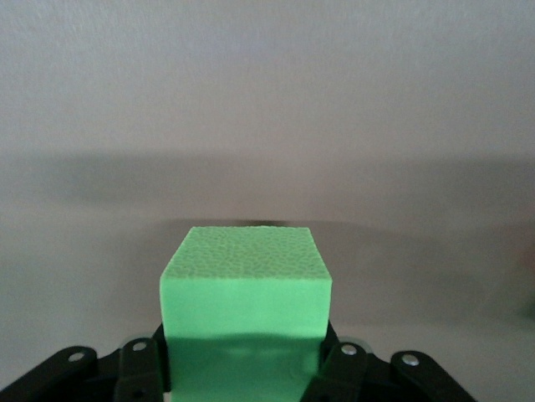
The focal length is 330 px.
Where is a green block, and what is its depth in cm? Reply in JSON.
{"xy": [246, 291], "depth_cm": 11.4}
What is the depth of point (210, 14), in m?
0.163
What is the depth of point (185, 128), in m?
0.182
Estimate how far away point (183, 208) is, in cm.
19.8
